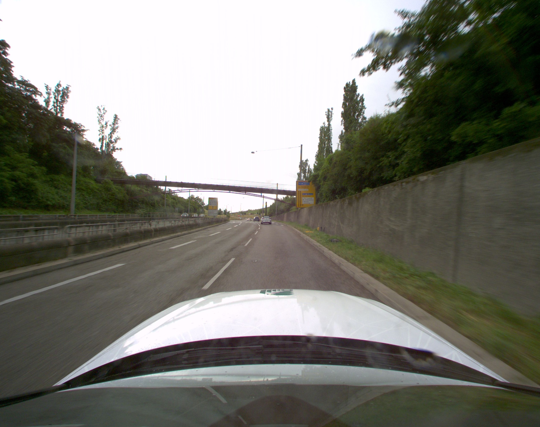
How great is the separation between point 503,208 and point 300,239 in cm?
978

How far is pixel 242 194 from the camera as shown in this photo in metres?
45.1

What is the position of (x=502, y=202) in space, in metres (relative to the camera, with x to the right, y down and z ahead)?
(3.55, -0.15, 3.14)

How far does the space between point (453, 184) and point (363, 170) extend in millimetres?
7560

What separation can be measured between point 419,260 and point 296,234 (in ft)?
38.0

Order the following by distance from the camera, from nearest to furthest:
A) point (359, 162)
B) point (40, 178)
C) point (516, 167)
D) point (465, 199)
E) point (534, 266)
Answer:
point (534, 266), point (516, 167), point (465, 199), point (359, 162), point (40, 178)

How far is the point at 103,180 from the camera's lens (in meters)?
39.4

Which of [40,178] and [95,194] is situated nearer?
[40,178]

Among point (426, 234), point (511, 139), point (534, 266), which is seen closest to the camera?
point (534, 266)

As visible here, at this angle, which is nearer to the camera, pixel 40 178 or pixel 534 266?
pixel 534 266

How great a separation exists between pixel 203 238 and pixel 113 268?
24.1 ft

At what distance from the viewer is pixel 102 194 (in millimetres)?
33885

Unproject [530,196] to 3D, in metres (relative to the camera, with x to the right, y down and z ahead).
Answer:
(3.55, -0.21, 2.79)

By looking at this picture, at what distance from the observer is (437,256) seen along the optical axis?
4227mm

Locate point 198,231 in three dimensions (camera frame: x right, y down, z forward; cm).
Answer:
(-709, 181, 1904)

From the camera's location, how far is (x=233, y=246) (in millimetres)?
9757

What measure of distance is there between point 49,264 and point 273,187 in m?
37.9

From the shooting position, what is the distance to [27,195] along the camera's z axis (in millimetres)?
22667

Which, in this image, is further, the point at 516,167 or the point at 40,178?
the point at 40,178

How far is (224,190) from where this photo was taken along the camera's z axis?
4231 cm

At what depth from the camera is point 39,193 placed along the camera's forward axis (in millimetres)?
23039

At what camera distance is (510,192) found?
9.94 feet

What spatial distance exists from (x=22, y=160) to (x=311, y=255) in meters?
34.3
